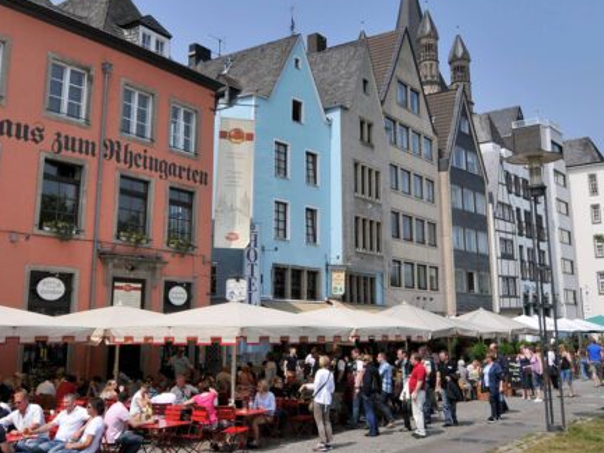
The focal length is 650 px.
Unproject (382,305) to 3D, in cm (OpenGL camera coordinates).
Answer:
(430, -420, -3518)

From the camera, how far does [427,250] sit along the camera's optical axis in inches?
1599

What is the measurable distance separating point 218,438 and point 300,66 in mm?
22784

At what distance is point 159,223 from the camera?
22.6 m

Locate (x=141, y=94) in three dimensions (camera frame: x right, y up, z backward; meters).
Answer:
(-5.65, 4.67, -22.75)

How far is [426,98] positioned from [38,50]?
98.7 ft

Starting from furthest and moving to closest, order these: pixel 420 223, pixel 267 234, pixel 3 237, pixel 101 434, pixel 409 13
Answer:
pixel 409 13, pixel 420 223, pixel 267 234, pixel 3 237, pixel 101 434

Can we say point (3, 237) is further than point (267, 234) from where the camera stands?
No

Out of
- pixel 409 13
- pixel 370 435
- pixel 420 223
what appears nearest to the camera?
pixel 370 435

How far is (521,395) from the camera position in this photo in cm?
2503

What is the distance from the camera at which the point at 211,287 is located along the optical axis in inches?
1057

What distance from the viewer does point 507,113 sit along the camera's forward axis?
64.1m

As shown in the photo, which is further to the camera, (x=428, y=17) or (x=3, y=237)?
(x=428, y=17)

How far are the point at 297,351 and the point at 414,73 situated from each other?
2172 cm

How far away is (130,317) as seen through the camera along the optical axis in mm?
15866

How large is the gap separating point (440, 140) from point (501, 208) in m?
9.46

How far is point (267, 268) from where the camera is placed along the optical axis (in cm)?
2841

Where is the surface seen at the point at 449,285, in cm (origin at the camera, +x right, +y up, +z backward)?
(942, -370, -4213)

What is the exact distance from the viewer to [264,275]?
28.2 m

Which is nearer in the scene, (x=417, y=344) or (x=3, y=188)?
(x=3, y=188)

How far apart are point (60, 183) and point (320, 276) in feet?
48.5

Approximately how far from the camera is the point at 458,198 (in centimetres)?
4423

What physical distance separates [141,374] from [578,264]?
55.5 meters
